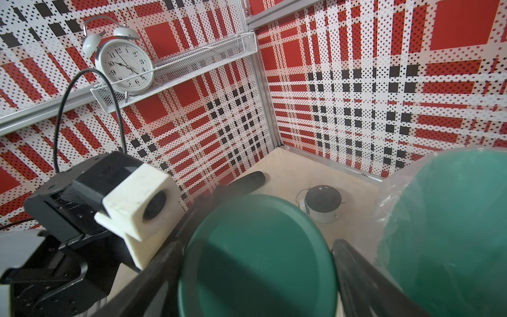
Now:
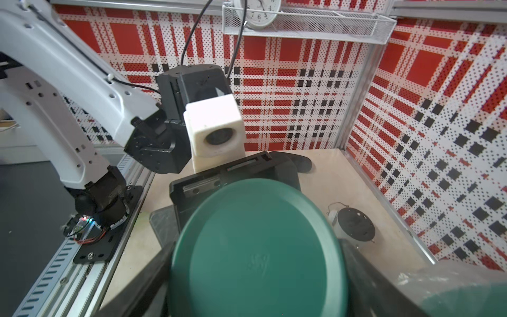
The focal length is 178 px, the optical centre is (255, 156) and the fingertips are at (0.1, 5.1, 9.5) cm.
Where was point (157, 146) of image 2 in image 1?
[59, 283]
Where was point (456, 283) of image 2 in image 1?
[396, 194]
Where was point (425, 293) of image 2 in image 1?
[386, 217]
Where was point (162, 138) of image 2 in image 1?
[63, 269]
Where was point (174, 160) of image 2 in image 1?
[95, 283]
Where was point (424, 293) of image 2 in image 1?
[385, 217]
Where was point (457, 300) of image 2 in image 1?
[405, 207]
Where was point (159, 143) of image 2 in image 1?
[59, 278]
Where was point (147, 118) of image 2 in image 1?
[28, 260]
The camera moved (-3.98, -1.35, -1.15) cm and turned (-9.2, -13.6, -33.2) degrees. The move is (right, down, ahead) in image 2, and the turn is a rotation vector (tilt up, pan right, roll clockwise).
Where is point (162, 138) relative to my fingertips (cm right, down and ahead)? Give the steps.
In image 1: (63, 269)
Lens distortion: small
With the camera's turn undone = (63, 269) rotated by (9.2, 13.6, 33.2) degrees = (125, 134)
Shift in x = 125 − 162 = -37 px
Pixels from centre = 125 − 255 = -130 px
Depth = (focal length × move right − pixels from centre × move ahead) ÷ shift = (178 × (-3.98) − (-130) × (-1.15)) ÷ (-37) = (-708.44 − 149.5) ÷ (-37) = -857.94 ÷ (-37) = 23.2 cm
Right of the camera ≈ -12.1 cm
Down from the camera ≈ -2.1 cm
Offset = (right, down, depth) − fingertips = (-12.1, -2.1, 23.2) − (0.1, 5.1, 9.5) = (-12.2, -7.2, 13.7) cm
Would closing now pinch that exact spot? no
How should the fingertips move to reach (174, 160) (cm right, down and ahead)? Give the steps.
In image 1: (95, 283)
Lens distortion: small
With the camera's turn undone = (95, 283) rotated by (9.2, 13.6, 33.2) degrees = (138, 157)
Shift in x = 138 − 174 = -36 px
Pixels from centre = 138 − 255 = -117 px
Depth = (focal length × move right − pixels from centre × move ahead) ÷ shift = (178 × (-3.98) − (-117) × (-1.15)) ÷ (-36) = (-708.44 − 134.55) ÷ (-36) = -842.99 ÷ (-36) = 23.4 cm
Right of the camera = (x − centre x) × depth ÷ focal length = (174 − 255) × 23.4 ÷ 178 = -10.6 cm
Down from the camera = (y − centre y) × depth ÷ focal length = (160 − 156) × 23.4 ÷ 178 = 0.5 cm
Offset = (right, down, depth) − fingertips = (-10.6, 0.5, 23.4) − (0.1, 5.1, 9.5) = (-10.7, -4.6, 13.9) cm
Would closing now pinch that exact spot? no
